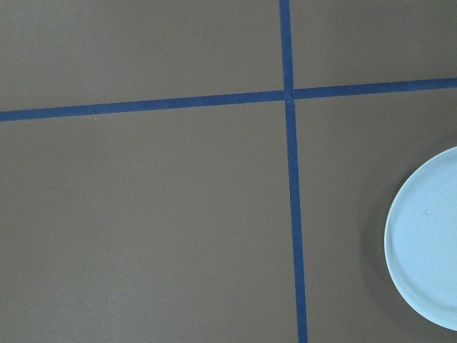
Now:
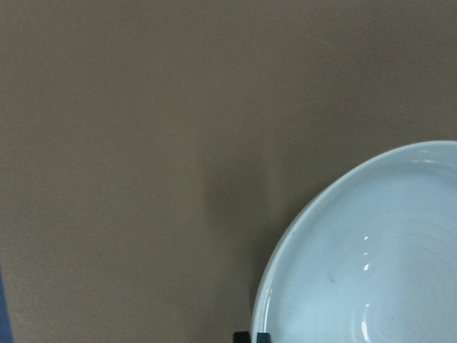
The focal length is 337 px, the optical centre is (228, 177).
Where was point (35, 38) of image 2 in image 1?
[318, 118]
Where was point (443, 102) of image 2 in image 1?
out of view
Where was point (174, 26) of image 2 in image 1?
[377, 111]
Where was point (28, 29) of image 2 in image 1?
[316, 115]
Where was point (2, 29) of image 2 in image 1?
[306, 115]
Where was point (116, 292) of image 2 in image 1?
[342, 231]
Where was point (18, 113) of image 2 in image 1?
[309, 149]
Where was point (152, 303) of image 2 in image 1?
[359, 238]
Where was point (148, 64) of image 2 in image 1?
[365, 127]
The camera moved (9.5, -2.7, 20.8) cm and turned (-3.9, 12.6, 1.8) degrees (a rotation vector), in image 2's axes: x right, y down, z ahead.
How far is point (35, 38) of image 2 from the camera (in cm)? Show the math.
In image 1: (318, 118)
Lens distortion: small
Corrected for the turn = (318, 118) rotated by (3.9, -12.6, -1.8) degrees = (240, 95)
Disparity in x = 240 - 35 = 205 px
Pixels from centre = 240 - 228 = 12 px
Depth = (focal length * move right - pixels from centre * move ahead) / disparity = (337 * 9.5 - 12 * 20.8) / 205 = (3201.5 - 249.6) / 205 = 2951.9 / 205 = 14.4 cm
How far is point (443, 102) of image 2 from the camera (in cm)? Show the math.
In image 1: out of view, so can't triangulate
Depth by eye ≈ 18.0 cm
